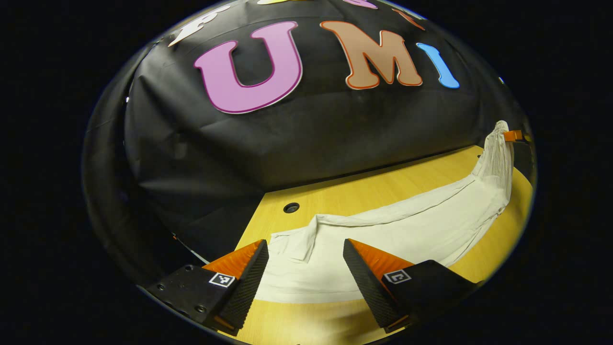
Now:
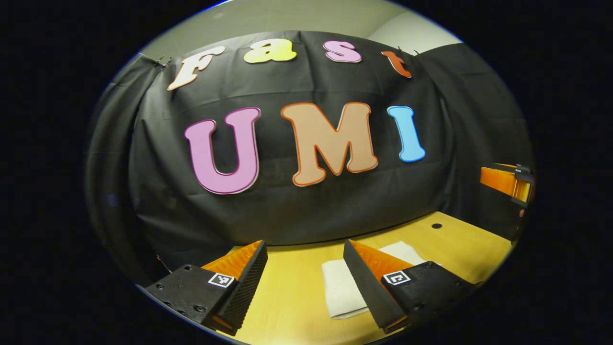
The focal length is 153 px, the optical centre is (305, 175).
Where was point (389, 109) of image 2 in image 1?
[417, 44]
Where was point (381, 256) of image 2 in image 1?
on the gripper
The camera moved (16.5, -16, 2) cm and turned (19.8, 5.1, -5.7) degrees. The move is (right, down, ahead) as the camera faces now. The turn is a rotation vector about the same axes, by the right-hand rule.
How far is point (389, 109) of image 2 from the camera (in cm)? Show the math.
Match in image 1: (417, 44)
Lens distortion: too large to triangulate
Estimated depth: about 34.3 cm
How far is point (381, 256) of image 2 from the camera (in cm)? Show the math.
Match in image 1: it moves with the camera, so can't triangulate
Estimated depth: about 8.6 cm
